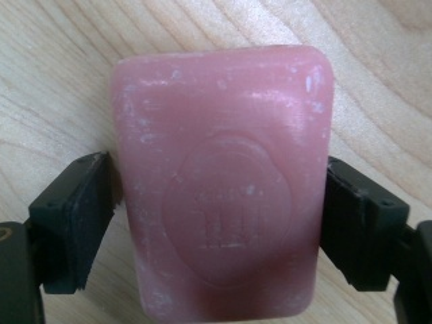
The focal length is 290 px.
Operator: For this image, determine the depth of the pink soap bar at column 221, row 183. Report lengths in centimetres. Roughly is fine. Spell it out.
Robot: seven centimetres
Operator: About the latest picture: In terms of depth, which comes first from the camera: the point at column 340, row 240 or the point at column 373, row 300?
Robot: the point at column 340, row 240
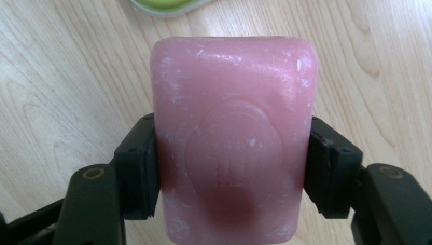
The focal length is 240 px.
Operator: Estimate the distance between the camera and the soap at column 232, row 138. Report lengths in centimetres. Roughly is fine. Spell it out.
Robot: seven centimetres
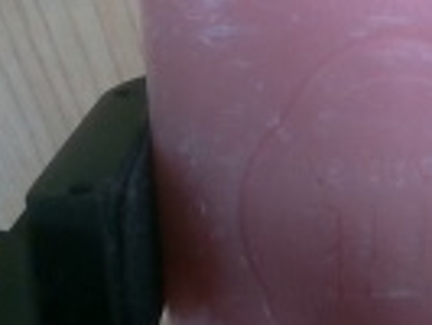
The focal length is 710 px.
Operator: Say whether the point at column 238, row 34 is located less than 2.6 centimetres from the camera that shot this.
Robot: no
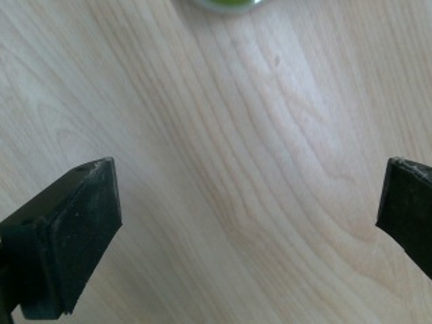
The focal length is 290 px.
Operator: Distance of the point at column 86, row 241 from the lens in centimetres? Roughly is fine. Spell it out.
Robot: seven centimetres
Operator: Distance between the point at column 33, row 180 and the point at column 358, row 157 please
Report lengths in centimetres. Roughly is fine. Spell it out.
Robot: eighteen centimetres
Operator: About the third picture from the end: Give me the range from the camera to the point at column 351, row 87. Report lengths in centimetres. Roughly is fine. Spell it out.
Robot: seventeen centimetres
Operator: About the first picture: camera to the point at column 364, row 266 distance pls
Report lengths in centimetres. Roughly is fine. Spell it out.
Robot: seven centimetres
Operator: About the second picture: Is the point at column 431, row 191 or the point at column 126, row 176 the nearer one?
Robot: the point at column 126, row 176
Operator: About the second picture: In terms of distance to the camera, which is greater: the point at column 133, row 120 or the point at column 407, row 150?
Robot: the point at column 407, row 150
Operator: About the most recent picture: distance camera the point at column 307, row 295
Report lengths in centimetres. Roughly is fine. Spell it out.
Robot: nineteen centimetres
